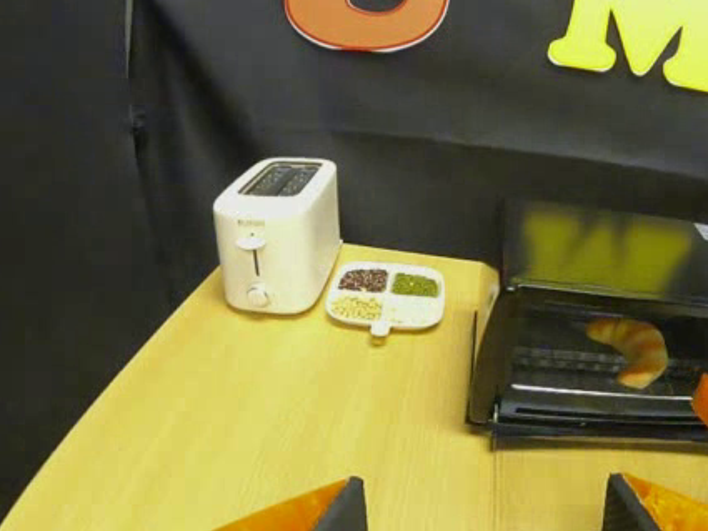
| depth reading for the white toaster located at 275,233 | 59.2 centimeters |
| depth reading for the table located at 272,418 | 49.6 centimeters |
| depth reading for the spot at pixel 117,471 | 42.3 centimeters |
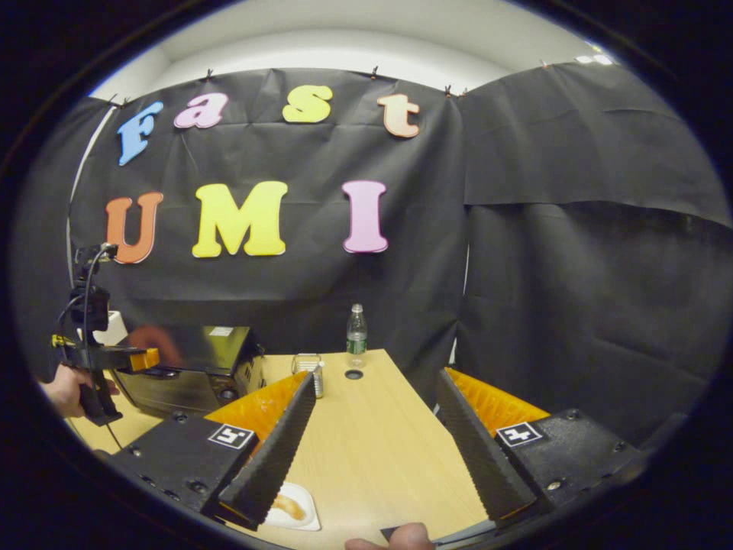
| depth reading for the spot at pixel 267,361 | 70.0 centimeters |
| depth reading for the oven located at 195,370 | 32.7 centimeters |
| depth reading for the spot at pixel 379,154 | 89.5 centimeters |
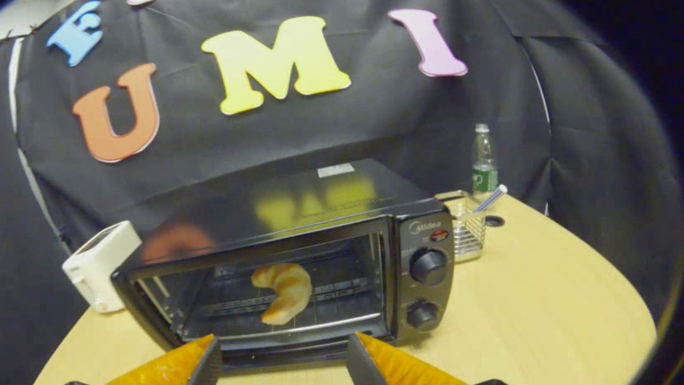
| depth reading for the croissant located at 285,290 | 32.9 centimeters |
| depth reading for the spot at pixel 440,270 | 24.4 centimeters |
| depth reading for the spot at pixel 349,67 | 67.8 centimeters |
